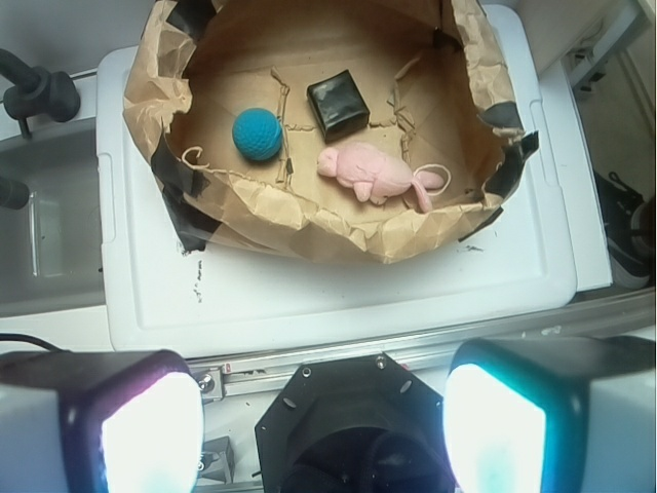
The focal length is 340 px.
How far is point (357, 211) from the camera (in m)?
0.30
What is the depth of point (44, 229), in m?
0.34
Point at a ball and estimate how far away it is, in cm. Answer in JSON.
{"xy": [257, 135], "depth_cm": 28.2}
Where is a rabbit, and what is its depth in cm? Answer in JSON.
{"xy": [370, 172], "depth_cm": 28.7}
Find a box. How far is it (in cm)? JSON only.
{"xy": [339, 103], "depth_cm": 29.2}
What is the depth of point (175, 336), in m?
0.30
